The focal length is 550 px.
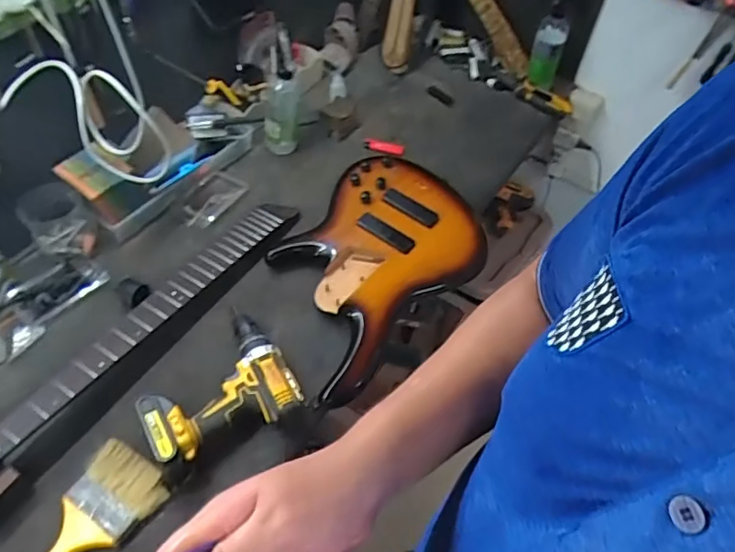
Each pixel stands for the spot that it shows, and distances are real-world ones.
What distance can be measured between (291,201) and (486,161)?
438 mm

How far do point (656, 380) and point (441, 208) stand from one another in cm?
78.9

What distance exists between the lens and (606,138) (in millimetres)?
1399

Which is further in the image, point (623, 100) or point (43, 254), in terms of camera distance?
point (623, 100)

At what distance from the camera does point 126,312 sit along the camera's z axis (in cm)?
83.4

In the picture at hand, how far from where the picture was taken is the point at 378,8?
4.520 ft

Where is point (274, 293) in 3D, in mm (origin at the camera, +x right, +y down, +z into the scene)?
(-153, 29, 906)

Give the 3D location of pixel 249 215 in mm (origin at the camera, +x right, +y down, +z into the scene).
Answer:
(-212, -110, 990)

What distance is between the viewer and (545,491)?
0.925ft

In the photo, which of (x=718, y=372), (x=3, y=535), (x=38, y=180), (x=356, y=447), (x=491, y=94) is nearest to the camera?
(x=718, y=372)

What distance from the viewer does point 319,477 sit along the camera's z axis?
1.118 feet

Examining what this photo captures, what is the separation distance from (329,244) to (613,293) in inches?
27.58

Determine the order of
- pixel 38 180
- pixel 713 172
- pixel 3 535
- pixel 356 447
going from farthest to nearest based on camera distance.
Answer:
pixel 38 180 → pixel 3 535 → pixel 356 447 → pixel 713 172

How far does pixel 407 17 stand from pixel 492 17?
0.680ft

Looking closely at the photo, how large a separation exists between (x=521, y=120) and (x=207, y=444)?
0.960 metres

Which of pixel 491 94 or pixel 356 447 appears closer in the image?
pixel 356 447

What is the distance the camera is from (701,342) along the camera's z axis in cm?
22.0

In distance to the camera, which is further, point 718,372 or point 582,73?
point 582,73

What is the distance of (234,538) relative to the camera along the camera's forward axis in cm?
30.7

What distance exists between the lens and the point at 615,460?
9.45 inches

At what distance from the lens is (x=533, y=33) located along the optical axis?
130.9cm

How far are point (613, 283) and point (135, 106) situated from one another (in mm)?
516

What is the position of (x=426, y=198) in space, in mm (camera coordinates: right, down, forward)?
(109, -143, 1016)
